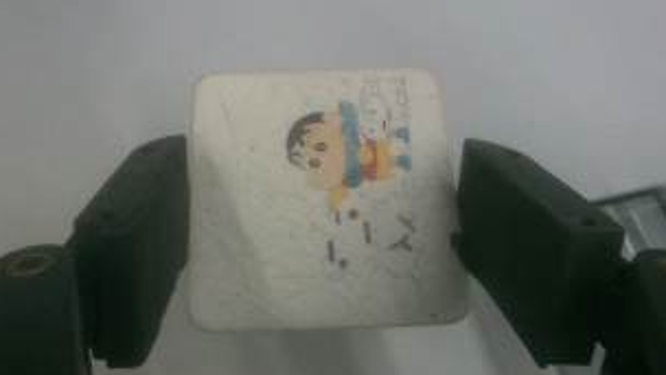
the small white printed card grip opening - 5.0 centimeters
